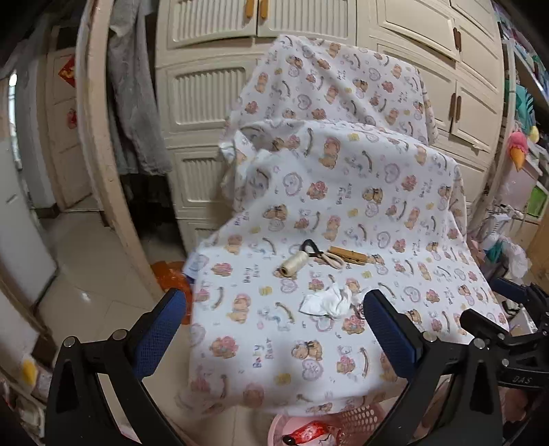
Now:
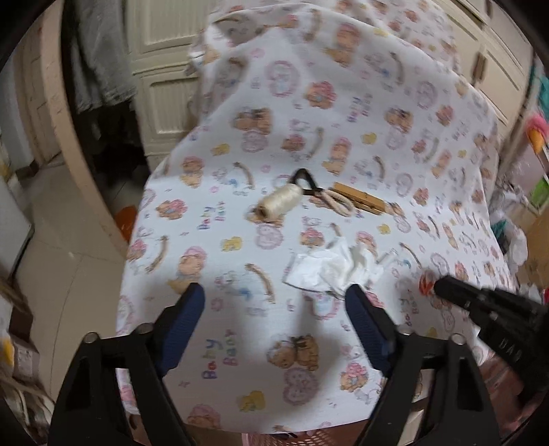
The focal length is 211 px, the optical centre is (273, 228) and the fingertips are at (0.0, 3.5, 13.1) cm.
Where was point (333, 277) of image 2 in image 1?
[329, 307]
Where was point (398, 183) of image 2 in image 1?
[378, 239]
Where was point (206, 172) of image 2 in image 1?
[243, 243]
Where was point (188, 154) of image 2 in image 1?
[232, 233]
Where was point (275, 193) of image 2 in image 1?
[291, 258]
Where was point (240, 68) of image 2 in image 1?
[265, 178]
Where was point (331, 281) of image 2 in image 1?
[328, 309]
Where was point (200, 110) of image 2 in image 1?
[235, 197]
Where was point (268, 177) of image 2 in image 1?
[285, 246]
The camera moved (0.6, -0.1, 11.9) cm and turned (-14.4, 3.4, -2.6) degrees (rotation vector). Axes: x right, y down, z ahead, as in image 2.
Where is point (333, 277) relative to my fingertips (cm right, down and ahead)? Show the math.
Same point in image 1: (329, 307)
Lens distortion: too large to triangulate
Depth by eye ≈ 15.7 cm
Right of the camera ≈ 4.7 cm
Down from the camera ≈ 3.8 cm
Offset = (right, down, depth) - fingertips = (4.7, 3.8, 15.7) - (0.0, 3.5, 13.1) = (4.7, 0.3, 2.6) cm
Between the fingers? no
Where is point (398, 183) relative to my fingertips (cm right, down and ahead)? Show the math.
Same point in image 1: (378, 239)
Lens distortion: too large to triangulate
Depth by eye ≈ 24.7 cm
Right of the camera ≈ 17.1 cm
Down from the camera ≈ -6.2 cm
Offset = (right, down, depth) - fingertips = (17.1, -6.2, 24.7) - (0.0, 3.5, 13.1) = (17.1, -9.7, 11.6) cm
Between the fingers? no
